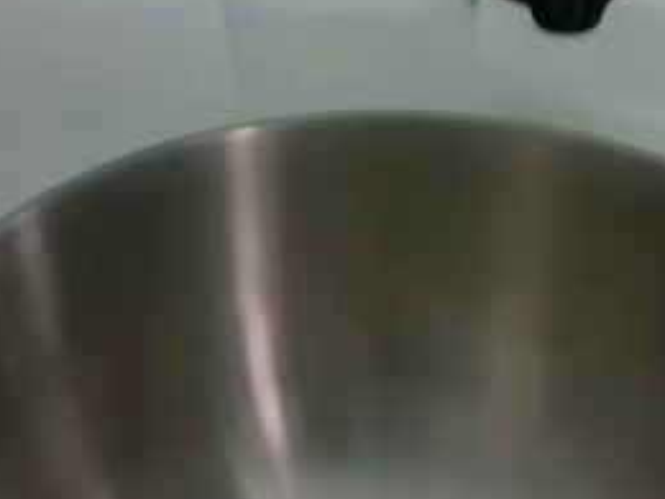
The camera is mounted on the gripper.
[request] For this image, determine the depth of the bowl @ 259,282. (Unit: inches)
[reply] Somewhere near 14.9 in.
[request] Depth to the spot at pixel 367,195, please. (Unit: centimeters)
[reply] About 37.9 cm from the camera.
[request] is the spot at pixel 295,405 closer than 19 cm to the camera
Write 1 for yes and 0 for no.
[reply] 0
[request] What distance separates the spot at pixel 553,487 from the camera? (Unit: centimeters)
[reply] Roughly 38.2 cm from the viewpoint.
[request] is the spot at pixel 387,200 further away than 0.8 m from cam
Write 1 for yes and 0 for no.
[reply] 0
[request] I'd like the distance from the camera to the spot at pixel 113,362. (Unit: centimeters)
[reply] The spot at pixel 113,362 sits about 35.8 cm away.
